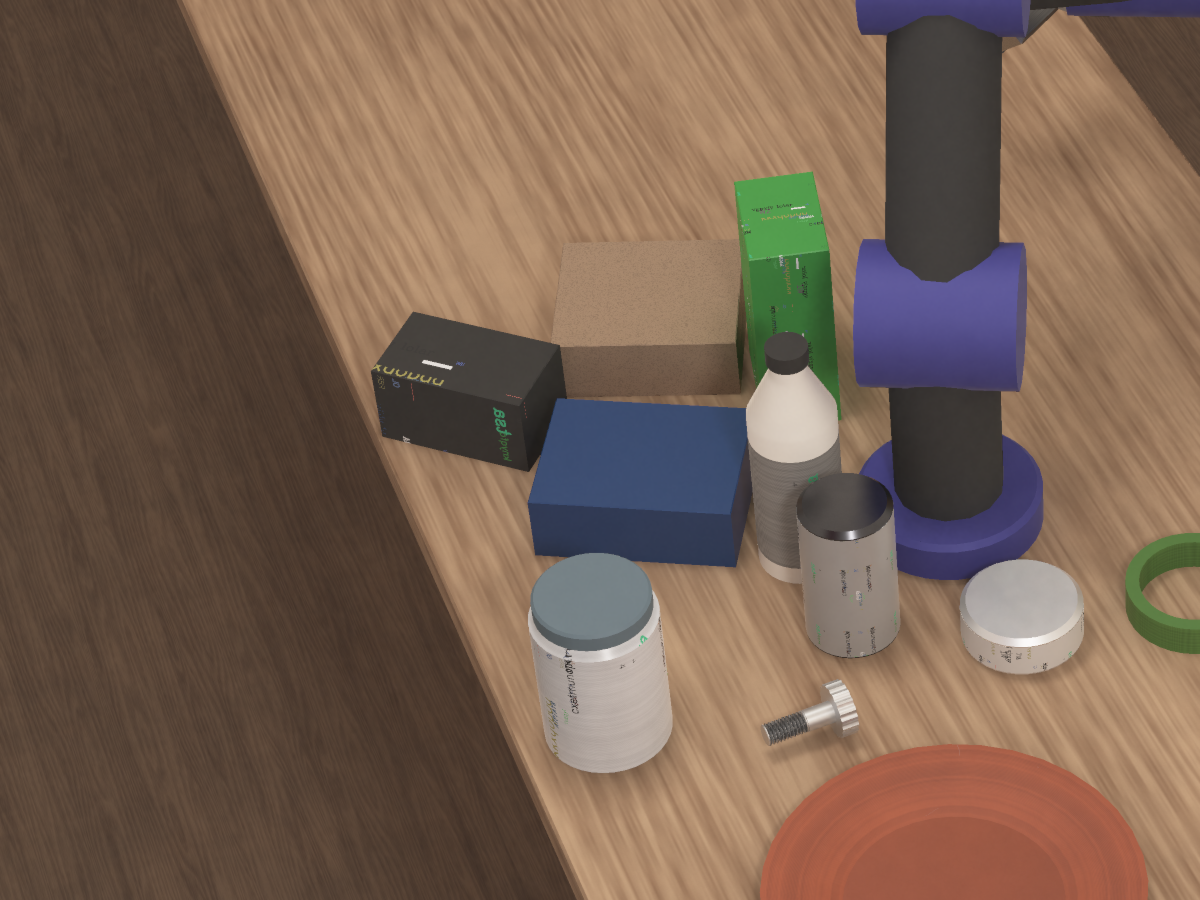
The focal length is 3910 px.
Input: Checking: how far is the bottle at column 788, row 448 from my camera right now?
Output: 2.68 m
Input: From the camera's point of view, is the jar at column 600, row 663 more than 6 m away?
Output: Nope
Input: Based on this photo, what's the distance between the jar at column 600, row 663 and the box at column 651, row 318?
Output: 0.42 m
